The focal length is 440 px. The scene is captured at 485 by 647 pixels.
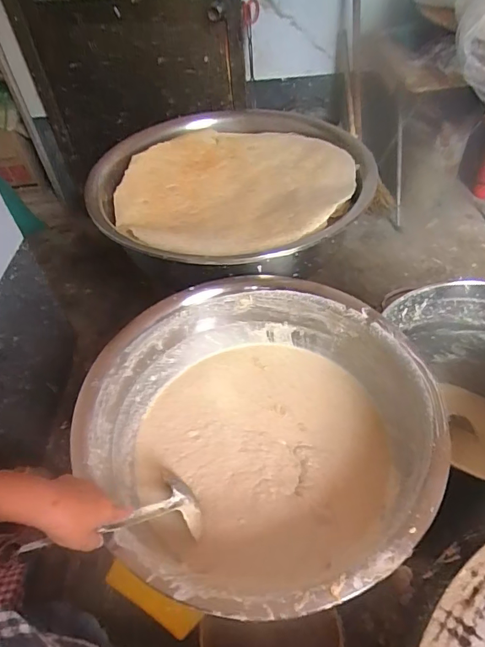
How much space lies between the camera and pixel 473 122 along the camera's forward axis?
5.557 ft

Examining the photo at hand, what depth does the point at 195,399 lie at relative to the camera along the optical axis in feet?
2.814

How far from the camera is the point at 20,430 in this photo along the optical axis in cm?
121.8

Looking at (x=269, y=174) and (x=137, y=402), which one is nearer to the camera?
(x=137, y=402)

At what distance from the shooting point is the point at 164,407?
2.780ft

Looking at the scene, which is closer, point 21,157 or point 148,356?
point 148,356

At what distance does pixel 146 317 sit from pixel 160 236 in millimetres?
213

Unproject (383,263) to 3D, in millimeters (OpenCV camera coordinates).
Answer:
(596, -252, 1841)

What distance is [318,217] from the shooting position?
0.905m

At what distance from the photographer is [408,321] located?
112.9 centimetres

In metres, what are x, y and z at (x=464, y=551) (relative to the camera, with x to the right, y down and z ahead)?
(0.259, 0.266, 0.509)

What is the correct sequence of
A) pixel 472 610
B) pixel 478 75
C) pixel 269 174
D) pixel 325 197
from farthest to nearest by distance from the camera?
pixel 478 75
pixel 269 174
pixel 325 197
pixel 472 610

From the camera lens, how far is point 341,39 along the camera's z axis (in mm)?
1817

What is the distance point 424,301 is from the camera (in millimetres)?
1082

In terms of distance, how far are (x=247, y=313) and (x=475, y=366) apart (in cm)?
73.5

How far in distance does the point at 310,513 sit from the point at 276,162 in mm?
899

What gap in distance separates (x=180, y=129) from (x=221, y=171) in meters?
0.216

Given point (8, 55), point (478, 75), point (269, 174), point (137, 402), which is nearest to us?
point (137, 402)

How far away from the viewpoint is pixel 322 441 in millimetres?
770

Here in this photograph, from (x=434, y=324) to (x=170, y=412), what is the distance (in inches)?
29.46

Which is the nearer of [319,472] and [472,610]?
[472,610]

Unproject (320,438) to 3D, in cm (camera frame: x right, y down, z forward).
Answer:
(13.8, 20.4, 77.5)

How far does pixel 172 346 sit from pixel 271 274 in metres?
0.249
